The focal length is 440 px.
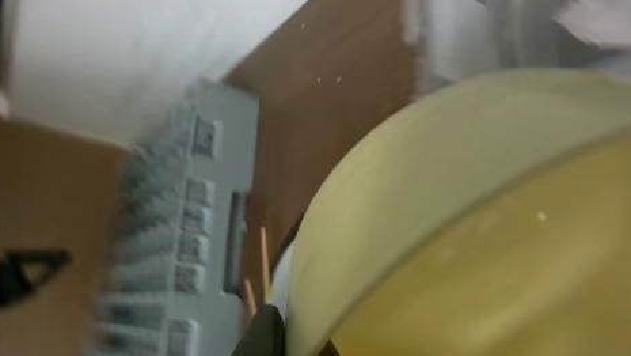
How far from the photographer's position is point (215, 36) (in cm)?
73.2

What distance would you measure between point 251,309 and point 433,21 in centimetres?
42.9

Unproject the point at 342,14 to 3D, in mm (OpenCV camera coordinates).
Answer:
(34, -211, 567)

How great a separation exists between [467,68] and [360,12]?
0.258 m

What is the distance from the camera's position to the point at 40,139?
108.5cm

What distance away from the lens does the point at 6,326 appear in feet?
3.095

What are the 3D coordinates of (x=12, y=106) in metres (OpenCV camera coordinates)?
(-0.735, -0.173, 1.010)

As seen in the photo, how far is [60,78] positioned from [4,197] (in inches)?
14.00

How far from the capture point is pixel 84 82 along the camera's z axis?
2.915 feet

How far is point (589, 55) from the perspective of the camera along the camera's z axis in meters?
0.299

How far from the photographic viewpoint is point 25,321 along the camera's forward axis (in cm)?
96.6

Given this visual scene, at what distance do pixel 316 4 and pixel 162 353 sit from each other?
0.511 metres

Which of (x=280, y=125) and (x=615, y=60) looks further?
(x=280, y=125)

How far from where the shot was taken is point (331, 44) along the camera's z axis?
572mm

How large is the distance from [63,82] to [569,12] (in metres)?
0.923

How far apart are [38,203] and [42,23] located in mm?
513

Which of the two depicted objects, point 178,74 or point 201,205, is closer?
point 201,205

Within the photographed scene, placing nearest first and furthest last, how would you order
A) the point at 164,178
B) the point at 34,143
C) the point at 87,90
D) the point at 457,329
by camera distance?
the point at 457,329
the point at 164,178
the point at 87,90
the point at 34,143

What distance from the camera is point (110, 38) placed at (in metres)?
0.751

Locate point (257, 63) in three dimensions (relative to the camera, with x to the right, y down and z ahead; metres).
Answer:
(-0.101, -0.198, 0.751)

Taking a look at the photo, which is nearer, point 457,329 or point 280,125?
point 457,329

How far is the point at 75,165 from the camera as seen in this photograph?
1.121 m

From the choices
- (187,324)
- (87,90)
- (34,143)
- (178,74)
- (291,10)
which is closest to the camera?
(187,324)
